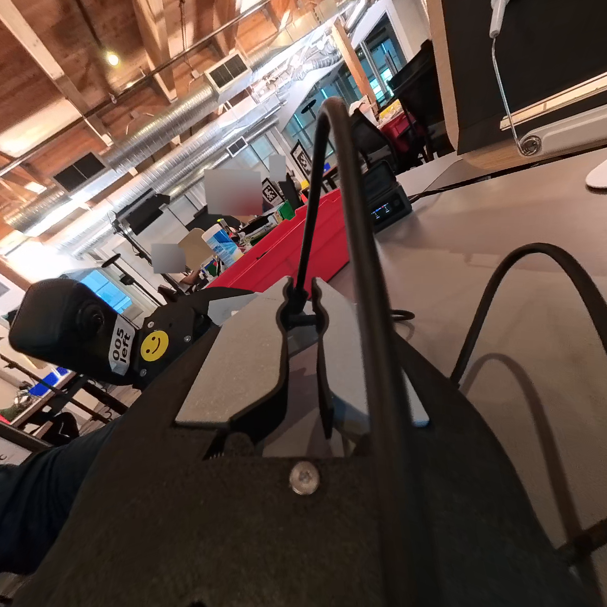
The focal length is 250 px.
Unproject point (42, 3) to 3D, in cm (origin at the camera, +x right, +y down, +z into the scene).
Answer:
(-242.8, -279.2, 236.9)

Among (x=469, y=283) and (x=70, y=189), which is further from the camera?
(x=70, y=189)

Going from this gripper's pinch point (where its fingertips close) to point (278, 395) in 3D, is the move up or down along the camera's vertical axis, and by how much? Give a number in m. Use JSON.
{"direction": "down", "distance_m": 0.040}

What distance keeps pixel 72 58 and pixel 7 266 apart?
3088 mm

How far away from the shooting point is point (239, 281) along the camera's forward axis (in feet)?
1.157

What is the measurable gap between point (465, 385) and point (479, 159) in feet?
0.598

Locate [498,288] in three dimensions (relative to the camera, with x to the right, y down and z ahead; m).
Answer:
(0.153, -0.012, 0.200)

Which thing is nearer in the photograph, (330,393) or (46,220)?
(330,393)

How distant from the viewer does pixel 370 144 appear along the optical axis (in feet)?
7.667

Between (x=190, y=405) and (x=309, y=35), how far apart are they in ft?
21.341

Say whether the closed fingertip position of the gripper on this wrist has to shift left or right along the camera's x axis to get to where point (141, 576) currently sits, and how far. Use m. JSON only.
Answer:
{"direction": "left", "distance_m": 0.024}

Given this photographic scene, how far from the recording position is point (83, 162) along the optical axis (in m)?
3.523

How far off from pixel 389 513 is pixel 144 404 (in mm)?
63

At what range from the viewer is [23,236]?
4.125m

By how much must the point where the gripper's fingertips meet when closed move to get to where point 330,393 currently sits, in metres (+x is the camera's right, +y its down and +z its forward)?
(0.008, 0.040, -0.082)

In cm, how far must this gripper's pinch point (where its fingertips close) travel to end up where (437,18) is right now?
23.1

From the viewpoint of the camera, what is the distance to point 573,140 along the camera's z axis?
144 mm

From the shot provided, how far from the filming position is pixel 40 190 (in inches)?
149.91

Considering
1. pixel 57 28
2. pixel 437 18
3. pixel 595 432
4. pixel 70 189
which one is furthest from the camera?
pixel 70 189

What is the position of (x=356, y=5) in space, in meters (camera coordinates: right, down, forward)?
(0.999, -5.586, 4.774)

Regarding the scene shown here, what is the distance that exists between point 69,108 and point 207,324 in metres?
5.143

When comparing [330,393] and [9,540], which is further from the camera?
[9,540]

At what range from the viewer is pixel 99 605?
0.036m

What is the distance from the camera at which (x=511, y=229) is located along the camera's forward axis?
24.1 centimetres

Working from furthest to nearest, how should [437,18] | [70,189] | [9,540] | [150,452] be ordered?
1. [70,189]
2. [9,540]
3. [437,18]
4. [150,452]

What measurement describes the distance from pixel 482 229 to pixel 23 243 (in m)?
6.410

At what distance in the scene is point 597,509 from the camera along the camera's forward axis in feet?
0.313
